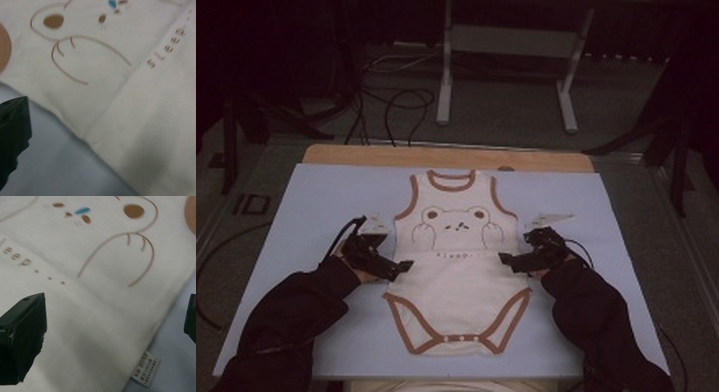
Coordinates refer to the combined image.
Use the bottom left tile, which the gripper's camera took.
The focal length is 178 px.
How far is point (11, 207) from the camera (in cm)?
20.3
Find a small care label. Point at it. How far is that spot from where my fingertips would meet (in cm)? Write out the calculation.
Where the fingertips would meet: pixel (111, 304), depth ≈ 11.2 cm
Small care label: pixel (145, 370), depth ≈ 11.2 cm
Forward = object depth − fingertip depth = 11.2 − 11.2 = 0.0 cm
Right of the fingertips ≈ 2.1 cm
Down from the fingertips ≈ 4.2 cm
Straight-line distance = √(forward² + right² + down²) = √(0.0² + 2.1² + 4.2²) = 4.7 cm
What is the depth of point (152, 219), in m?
0.173
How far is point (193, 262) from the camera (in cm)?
14.5
